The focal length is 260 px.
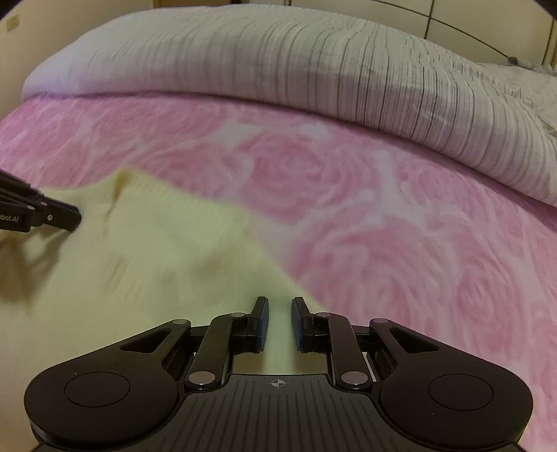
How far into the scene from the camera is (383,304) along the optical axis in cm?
15.0

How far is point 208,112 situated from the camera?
284mm

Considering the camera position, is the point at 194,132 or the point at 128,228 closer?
the point at 128,228

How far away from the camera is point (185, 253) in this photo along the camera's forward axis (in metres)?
0.155

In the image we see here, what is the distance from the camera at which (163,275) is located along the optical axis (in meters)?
0.144

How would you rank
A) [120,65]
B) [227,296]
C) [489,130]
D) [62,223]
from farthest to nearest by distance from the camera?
[120,65] → [489,130] → [62,223] → [227,296]

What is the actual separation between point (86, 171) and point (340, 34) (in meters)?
0.344

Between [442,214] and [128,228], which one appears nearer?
[128,228]

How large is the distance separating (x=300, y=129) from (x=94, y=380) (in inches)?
10.79

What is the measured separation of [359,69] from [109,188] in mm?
284

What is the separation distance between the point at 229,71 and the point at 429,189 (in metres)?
0.280

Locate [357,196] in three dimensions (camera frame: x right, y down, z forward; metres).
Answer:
(0.064, -0.039, 0.204)

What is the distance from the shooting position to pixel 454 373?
53 millimetres

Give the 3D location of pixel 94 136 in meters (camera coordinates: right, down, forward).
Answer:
(-0.255, -0.150, 0.271)

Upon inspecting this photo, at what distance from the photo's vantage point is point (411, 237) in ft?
0.591

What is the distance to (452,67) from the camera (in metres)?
0.217

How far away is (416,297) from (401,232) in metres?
0.054

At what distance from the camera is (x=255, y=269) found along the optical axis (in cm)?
15.7

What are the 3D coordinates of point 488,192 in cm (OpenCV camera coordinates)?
(23.6, -5.9, 22.0)

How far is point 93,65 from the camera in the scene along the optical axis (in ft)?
1.119

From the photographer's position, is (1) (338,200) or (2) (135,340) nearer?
(2) (135,340)

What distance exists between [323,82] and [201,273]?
25.0 cm

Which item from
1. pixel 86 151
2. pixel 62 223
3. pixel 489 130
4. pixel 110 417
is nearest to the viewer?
pixel 110 417
